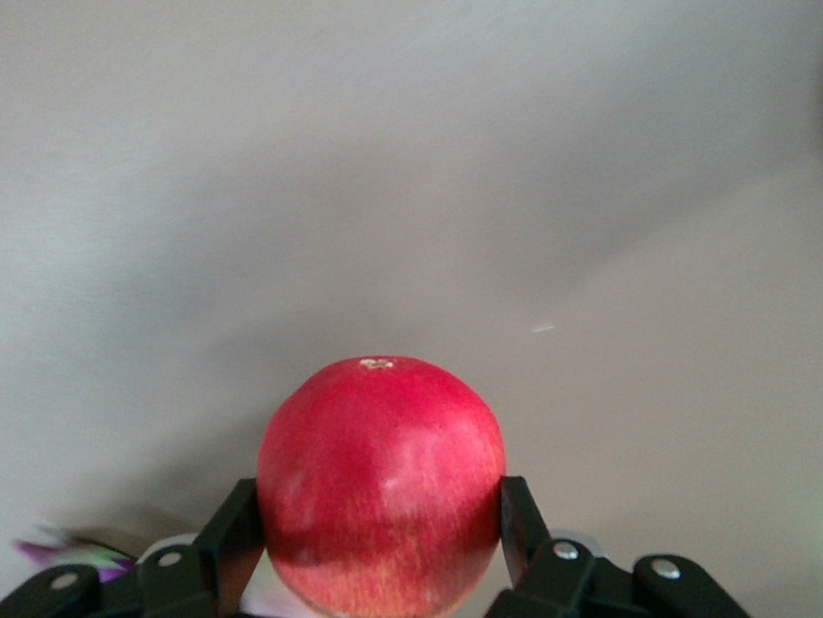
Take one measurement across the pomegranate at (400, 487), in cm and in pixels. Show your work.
Physical size ≈ 6.8 cm
Endpoints: (257, 487), (499, 487)
Apparent size = 499 − 257 = 242 px
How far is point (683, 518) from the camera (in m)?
0.405
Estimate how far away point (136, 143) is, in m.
0.264
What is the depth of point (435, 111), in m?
0.266
